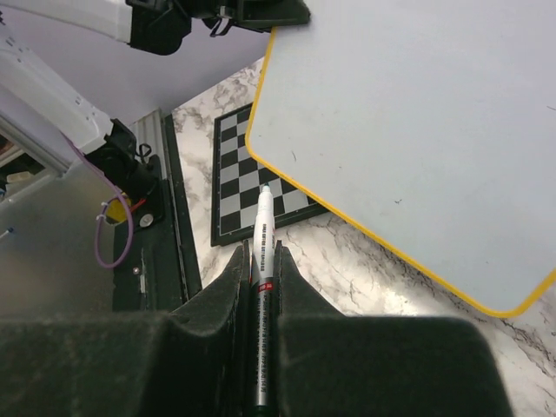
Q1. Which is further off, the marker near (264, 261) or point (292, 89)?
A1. I think point (292, 89).

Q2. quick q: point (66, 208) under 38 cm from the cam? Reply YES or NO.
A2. NO

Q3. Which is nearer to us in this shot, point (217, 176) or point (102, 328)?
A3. Point (102, 328) sits closer.

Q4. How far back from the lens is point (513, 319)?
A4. About 33.4 cm.

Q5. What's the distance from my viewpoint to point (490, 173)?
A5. Estimated at 27.1 cm.

